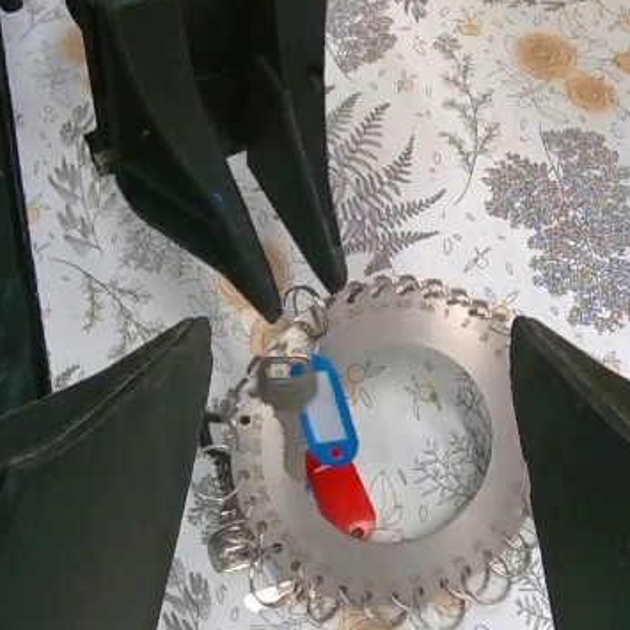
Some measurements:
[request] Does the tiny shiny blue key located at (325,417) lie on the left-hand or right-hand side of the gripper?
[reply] left
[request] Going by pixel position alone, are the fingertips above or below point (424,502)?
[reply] above
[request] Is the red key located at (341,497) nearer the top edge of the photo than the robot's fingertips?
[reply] no
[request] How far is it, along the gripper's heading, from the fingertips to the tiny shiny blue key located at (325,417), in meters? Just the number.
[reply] 0.051
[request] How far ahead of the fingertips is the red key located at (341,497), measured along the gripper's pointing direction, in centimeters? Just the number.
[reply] 2.8
